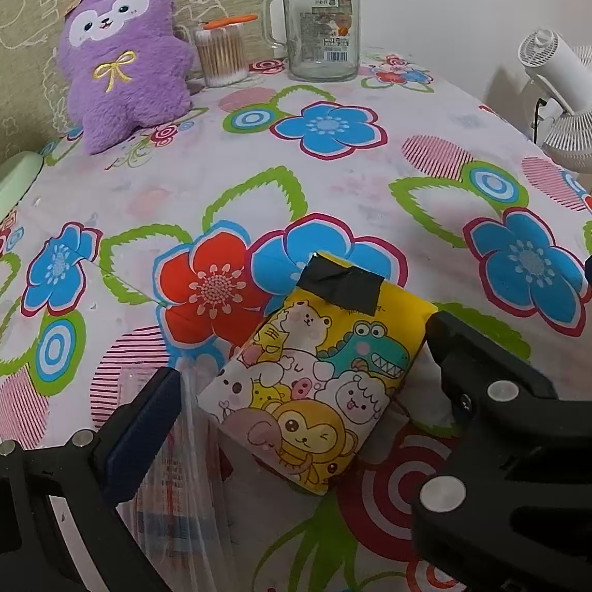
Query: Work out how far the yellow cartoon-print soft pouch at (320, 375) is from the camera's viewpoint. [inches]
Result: Close to 3.7 in.
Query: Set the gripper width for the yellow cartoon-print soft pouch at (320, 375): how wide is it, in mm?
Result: About 48 mm across.
